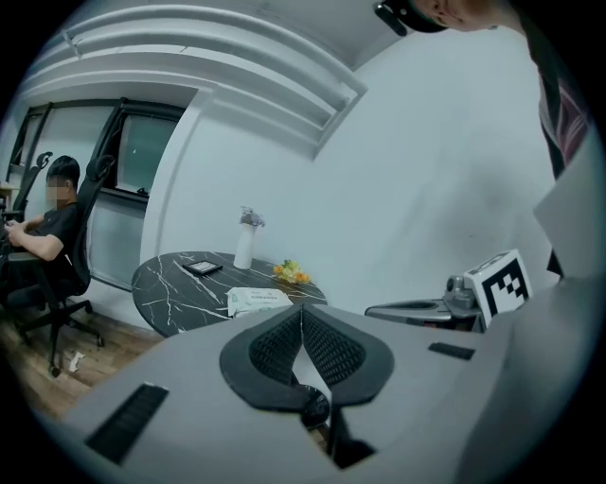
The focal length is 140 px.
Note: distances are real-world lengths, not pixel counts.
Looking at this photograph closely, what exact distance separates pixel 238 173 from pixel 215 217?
1.116 ft

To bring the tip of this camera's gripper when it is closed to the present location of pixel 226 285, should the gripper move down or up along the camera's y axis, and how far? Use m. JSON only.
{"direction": "down", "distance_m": 0.124}

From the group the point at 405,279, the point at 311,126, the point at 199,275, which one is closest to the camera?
the point at 405,279

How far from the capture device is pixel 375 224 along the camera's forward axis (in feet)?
1.748

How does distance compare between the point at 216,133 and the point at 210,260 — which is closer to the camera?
the point at 210,260

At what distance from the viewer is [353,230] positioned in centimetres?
62.9

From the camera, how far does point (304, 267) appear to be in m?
0.912

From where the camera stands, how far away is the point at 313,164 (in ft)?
3.682

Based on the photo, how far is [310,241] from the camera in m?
0.923

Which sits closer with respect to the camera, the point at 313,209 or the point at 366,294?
the point at 366,294

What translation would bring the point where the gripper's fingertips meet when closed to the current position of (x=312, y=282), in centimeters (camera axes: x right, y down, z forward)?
(5.7, 20.1, 69.0)

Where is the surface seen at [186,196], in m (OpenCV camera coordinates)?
(-0.737, -0.270, 0.743)

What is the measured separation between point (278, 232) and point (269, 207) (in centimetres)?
20.0

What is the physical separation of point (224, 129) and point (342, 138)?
2.690ft

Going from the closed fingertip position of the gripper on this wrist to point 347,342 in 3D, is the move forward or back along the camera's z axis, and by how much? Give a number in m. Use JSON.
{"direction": "back", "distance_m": 0.052}

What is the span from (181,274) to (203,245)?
18.29 inches

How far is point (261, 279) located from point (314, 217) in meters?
0.516

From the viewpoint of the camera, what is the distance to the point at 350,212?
664 millimetres

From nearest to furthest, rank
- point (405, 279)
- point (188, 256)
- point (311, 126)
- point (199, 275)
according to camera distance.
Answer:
point (405, 279) < point (199, 275) < point (188, 256) < point (311, 126)

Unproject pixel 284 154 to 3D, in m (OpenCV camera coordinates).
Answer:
(-0.134, -0.658, 1.016)

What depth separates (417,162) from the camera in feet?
1.317

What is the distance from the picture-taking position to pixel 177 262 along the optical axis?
1.681 feet

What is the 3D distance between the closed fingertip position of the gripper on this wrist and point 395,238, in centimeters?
46.9

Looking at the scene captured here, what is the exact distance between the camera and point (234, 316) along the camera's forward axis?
314 mm

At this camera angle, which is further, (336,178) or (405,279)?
(336,178)

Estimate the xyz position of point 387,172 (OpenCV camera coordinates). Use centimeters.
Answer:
(36.1, -27.7, 51.4)

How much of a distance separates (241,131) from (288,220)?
0.755m
